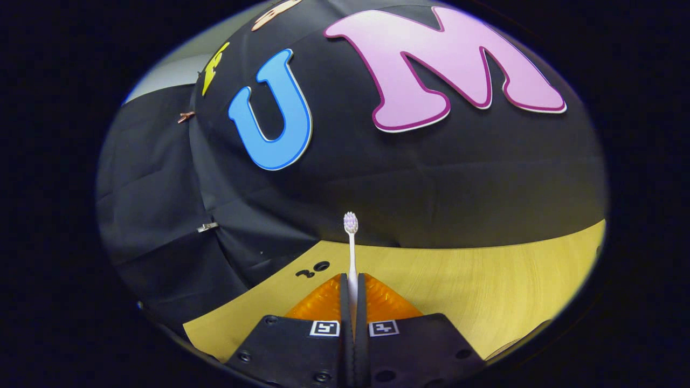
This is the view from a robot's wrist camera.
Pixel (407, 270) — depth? Estimated at 0.348 m.
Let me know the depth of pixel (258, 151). Roughly 0.435 m from the viewpoint.
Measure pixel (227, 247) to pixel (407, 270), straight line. Around 0.856 m.
